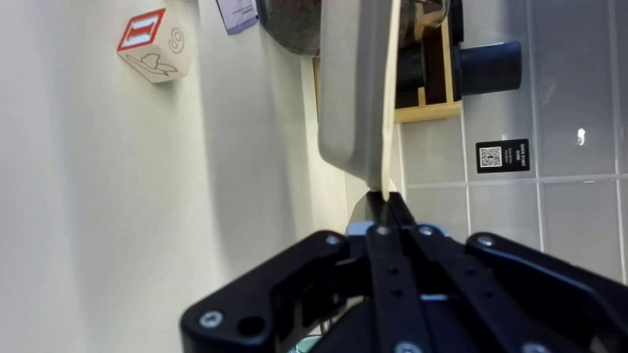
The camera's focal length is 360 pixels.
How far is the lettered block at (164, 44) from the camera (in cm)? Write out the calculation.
Real span ≈ 4.5 cm
Edge pixels: (118, 55), (191, 38)
Span in pixels = √((191 - 118)² + (55 - 38)²) = 75 px
Depth = focal length × real span / span in pixels = 360 × 4.5 / 75 = 21.6 cm
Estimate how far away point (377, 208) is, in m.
0.15
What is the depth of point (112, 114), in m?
0.20
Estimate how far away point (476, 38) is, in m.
0.58
